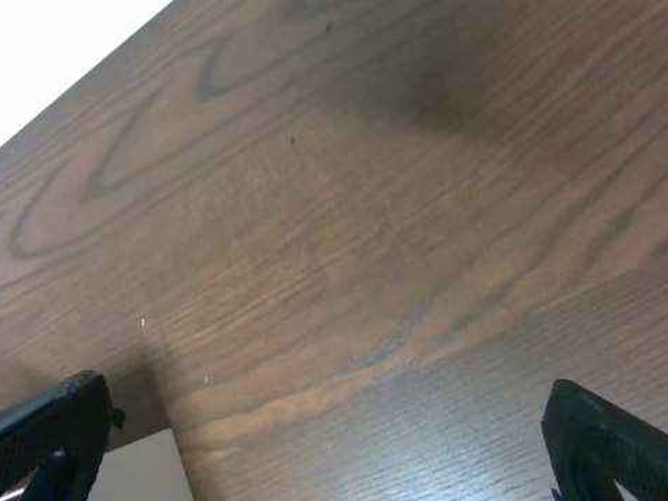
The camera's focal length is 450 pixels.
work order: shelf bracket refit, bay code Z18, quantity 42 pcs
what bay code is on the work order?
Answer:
bay code Z18
remaining gripper advance to the point located at column 145, row 471, in cm?
Answer:
About 14 centimetres.
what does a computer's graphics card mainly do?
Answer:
renders images for the display
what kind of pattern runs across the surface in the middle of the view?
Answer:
it has a wood grain pattern with darker curving lines and streaks.
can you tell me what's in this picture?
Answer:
a mostly bare brown wood-grain surface with black gripper fingers at the lower left and right, a pale object at the bottom left corner and a bright white area at the top left.
Lining up with the point located at column 145, row 471 — what's the left/right and up/down move for the gripper, in cm?
Answer:
12 centimetres to the left, 19 centimetres down.
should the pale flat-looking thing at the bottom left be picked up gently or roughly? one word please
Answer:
gently
